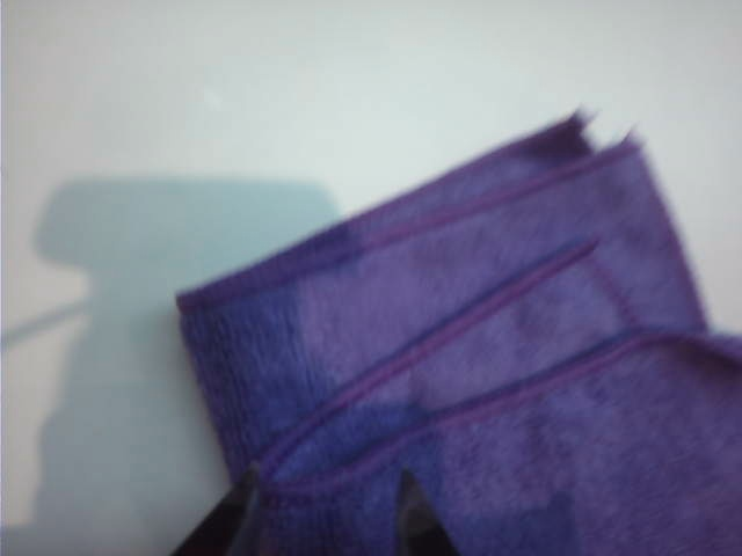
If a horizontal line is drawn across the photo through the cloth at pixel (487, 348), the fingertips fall below it.
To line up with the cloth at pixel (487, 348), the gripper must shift right.
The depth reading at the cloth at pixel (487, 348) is 156 mm.
